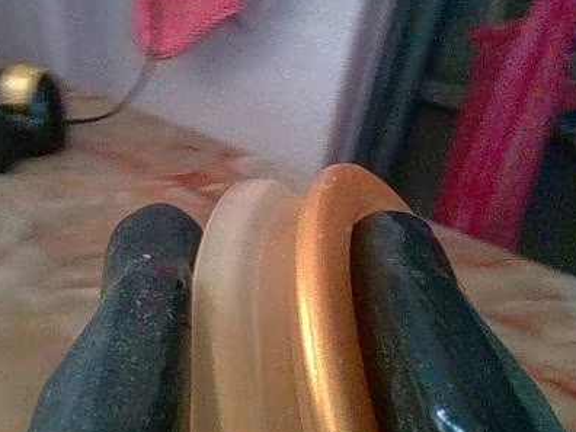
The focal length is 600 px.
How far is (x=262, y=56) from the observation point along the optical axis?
2.128ft

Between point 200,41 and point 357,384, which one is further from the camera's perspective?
point 200,41

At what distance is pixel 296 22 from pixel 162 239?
57.5cm

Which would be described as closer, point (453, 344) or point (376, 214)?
point (453, 344)

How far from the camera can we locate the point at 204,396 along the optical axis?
71 mm

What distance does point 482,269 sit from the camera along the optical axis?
1.481ft

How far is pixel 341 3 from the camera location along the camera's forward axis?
1.998 feet

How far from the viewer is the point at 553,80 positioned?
1.756ft

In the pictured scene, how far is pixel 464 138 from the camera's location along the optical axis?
0.596m

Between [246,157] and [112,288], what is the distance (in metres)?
0.494

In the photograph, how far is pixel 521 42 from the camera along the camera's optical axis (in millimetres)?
535

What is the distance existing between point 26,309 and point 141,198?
15.7 centimetres

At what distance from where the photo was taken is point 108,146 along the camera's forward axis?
0.515m

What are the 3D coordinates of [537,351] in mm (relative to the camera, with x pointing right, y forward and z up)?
(149, 372, -82)

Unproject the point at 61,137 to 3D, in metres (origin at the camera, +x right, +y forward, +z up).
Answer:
(-0.189, 0.479, 0.066)

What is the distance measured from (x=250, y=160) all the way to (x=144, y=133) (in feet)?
0.353

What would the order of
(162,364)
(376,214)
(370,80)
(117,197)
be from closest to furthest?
1. (162,364)
2. (376,214)
3. (117,197)
4. (370,80)

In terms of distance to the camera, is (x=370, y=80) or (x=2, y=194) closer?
(x=2, y=194)

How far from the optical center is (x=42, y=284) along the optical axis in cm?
31.9

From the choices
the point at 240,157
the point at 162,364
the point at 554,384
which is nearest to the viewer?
the point at 162,364

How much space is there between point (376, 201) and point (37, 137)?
0.404 m

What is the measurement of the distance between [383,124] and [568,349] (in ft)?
1.260

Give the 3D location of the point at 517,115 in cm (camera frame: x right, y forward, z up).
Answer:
(20.0, 54.3, 8.8)
